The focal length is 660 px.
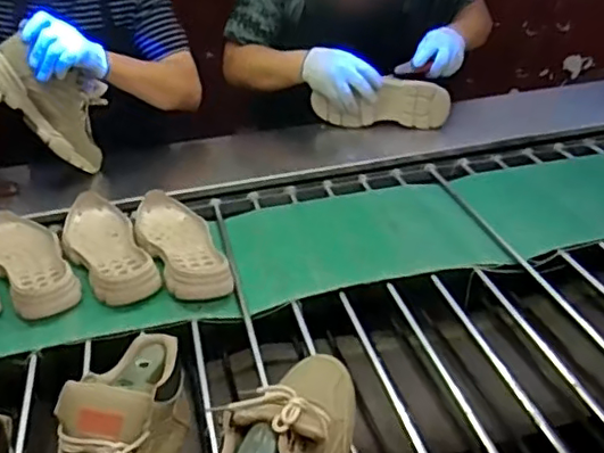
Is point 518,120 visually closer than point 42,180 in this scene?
Yes

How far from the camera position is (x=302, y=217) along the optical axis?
1.13m

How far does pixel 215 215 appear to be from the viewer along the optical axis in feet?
3.76

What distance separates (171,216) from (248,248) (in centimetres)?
14.6

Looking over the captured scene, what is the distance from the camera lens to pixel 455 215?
1.11 metres

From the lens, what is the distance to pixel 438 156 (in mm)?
1287

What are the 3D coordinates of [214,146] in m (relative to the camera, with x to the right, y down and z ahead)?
(-0.193, -0.177, 1.461)

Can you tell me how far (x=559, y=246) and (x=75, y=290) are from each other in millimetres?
714

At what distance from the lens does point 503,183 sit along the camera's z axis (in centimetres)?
119.9

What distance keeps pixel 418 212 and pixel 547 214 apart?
0.698 ft

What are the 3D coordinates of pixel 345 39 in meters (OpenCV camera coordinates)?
(0.099, -0.430, 1.519)

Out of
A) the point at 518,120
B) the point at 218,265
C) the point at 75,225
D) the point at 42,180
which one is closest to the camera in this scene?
the point at 218,265

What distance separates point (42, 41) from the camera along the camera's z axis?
42.89 inches

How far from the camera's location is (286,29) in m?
1.49

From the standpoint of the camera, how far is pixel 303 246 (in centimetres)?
105.6

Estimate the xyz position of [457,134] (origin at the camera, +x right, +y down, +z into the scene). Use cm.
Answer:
(31.4, -18.5, 132.9)

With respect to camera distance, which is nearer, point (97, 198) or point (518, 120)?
point (97, 198)

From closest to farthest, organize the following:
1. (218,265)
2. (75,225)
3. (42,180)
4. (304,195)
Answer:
(218,265) < (75,225) < (304,195) < (42,180)

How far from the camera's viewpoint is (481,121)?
4.459ft

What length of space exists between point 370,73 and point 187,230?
19.85 inches

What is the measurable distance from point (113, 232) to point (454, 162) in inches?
25.32

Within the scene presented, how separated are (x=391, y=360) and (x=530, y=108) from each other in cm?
60.7

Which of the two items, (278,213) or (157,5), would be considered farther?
(157,5)
